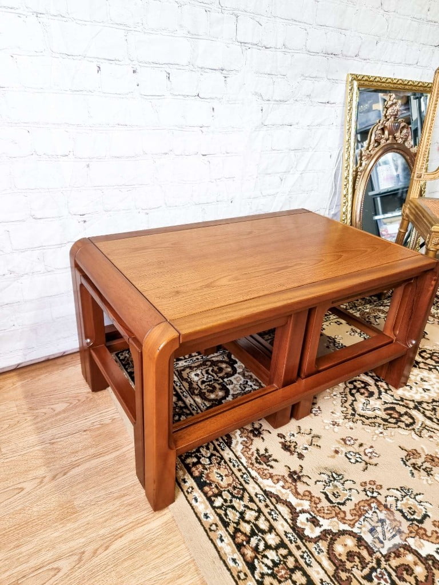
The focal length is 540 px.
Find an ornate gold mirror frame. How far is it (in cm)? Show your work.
Position in the image: (351, 130)
Edges: (340, 219), (383, 77)
Size in pixels = sqrt((383 - 340)**2 + (219 - 77)**2) = 148 px
Real size ~ 56.7 cm
Distance = focal length * real size / size in pixels = 540 * 56.7 / 148 = 206.9 cm
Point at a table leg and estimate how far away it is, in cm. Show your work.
Position in the image: (160, 415)
Edges: (158, 509), (160, 323)
Size in pixels = sqrt((160 - 158)**2 + (509 - 323)**2) = 186 px
Real size ~ 41.1 cm
Distance = focal length * real size / size in pixels = 540 * 41.1 / 186 = 119.3 cm
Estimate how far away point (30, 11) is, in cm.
139.7
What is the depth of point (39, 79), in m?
1.461
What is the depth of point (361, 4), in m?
1.894
